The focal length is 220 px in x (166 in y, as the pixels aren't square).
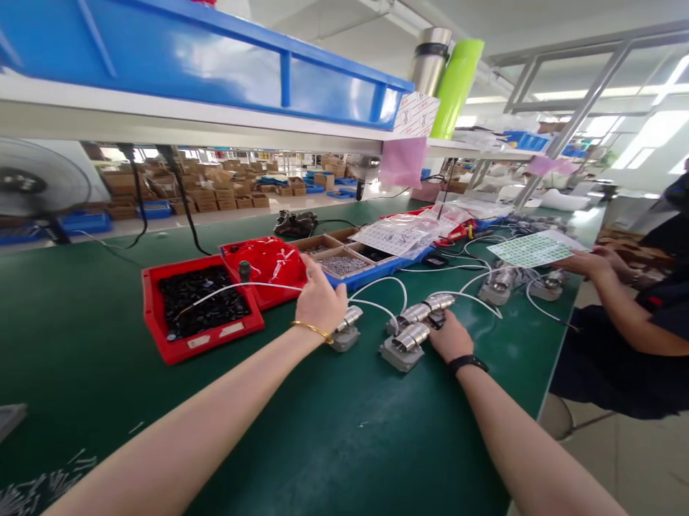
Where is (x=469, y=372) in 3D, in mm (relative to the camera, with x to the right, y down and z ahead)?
(195, 237, 360)

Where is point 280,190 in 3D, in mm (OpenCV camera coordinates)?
(-1357, -1918, 4675)

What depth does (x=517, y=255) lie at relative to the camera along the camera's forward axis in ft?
2.282

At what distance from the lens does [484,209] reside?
117.4 centimetres

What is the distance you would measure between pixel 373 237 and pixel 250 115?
0.560 meters

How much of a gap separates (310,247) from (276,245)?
0.187 meters

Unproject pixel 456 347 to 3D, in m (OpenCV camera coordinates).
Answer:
(0.199, 0.210, 0.405)

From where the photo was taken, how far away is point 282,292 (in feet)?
1.715

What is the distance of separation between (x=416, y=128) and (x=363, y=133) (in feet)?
0.508

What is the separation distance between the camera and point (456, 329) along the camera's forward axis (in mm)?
438

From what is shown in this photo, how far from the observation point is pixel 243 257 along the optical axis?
1.753ft

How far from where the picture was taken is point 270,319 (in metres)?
0.515

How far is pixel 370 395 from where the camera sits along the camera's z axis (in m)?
0.400

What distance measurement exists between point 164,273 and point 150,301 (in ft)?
0.435

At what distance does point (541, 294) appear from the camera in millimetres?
660

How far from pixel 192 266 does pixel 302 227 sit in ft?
1.568

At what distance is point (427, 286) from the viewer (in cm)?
81.2
